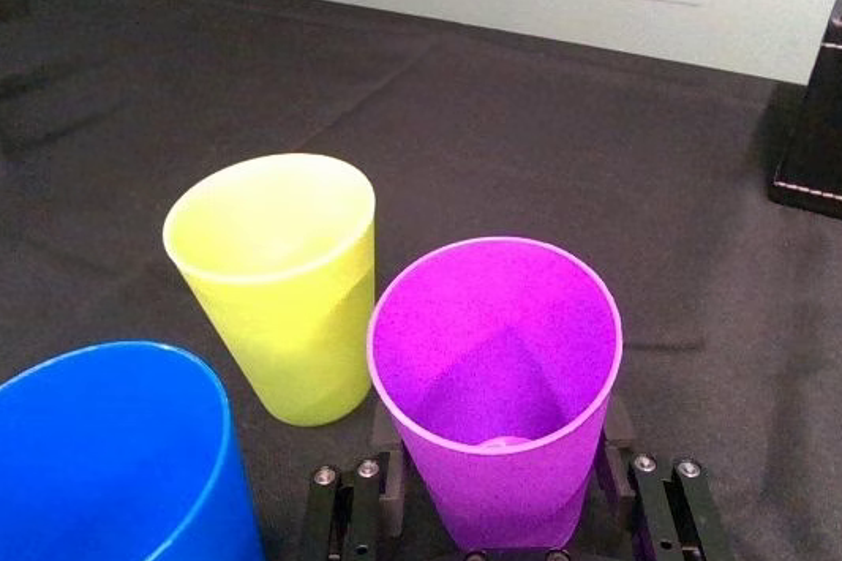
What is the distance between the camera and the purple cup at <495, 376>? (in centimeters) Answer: 18.4 cm
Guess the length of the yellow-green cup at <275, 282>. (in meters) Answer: 0.091 m
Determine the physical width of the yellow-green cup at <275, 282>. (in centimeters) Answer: 5.5 cm
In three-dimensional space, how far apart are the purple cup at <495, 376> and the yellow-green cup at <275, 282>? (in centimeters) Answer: 6.9 cm
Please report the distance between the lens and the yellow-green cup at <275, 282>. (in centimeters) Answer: 16.8 cm
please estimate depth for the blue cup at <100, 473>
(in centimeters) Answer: 16.8 cm
